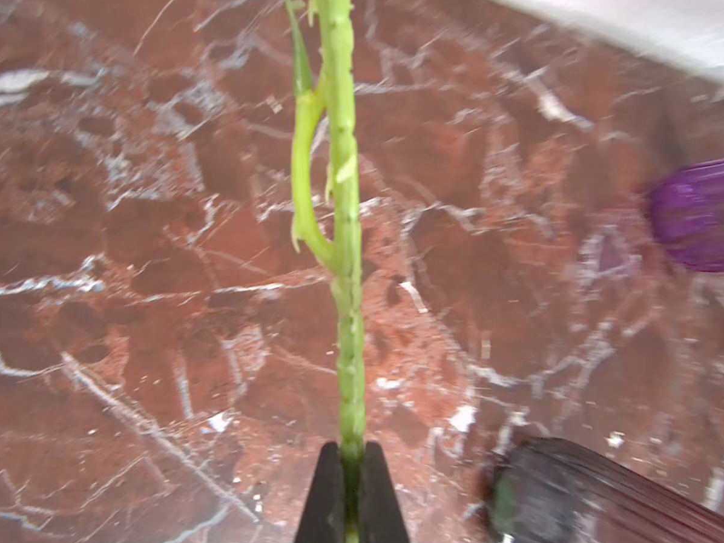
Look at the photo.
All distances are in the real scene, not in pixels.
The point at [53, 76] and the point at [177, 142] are 3.1 inches apart.
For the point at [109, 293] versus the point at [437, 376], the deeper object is the point at [437, 376].
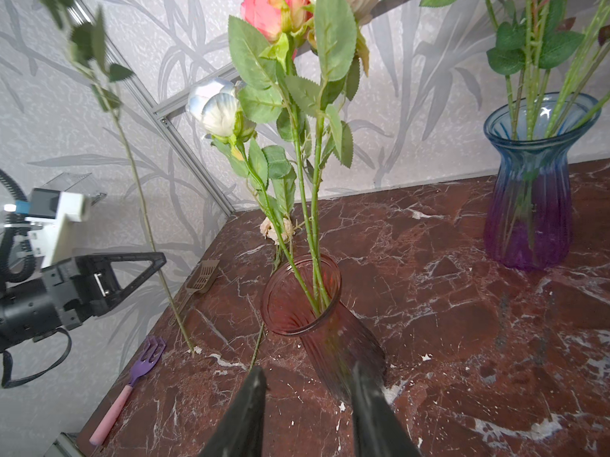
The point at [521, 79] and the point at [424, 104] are 10.4 inches apart.
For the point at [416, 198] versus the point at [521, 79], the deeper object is the point at [416, 198].
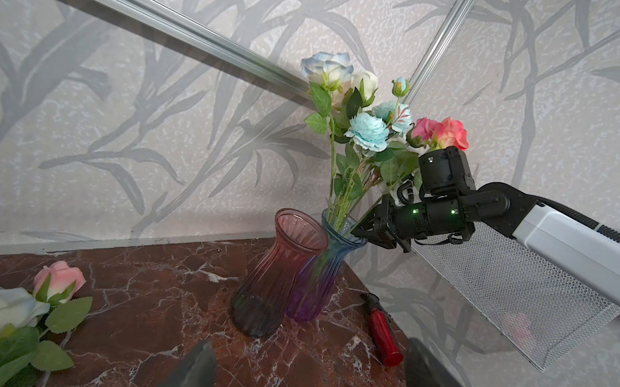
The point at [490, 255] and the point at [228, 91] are 26.2 inches apart.
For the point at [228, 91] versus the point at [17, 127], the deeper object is the point at [228, 91].
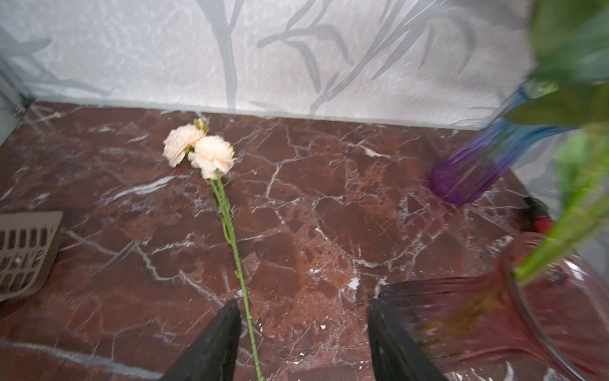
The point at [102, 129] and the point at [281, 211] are 14.4 inches apart.
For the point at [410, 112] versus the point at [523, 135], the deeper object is the point at [410, 112].
